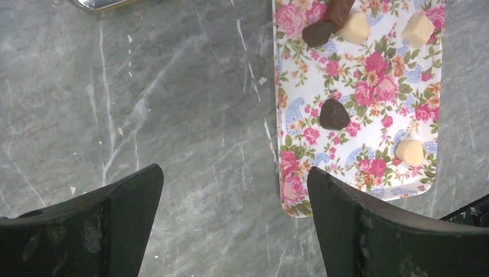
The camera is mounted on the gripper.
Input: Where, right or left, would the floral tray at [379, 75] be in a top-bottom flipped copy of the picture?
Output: Right.
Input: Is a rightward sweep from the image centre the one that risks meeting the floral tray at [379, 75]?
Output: Yes.
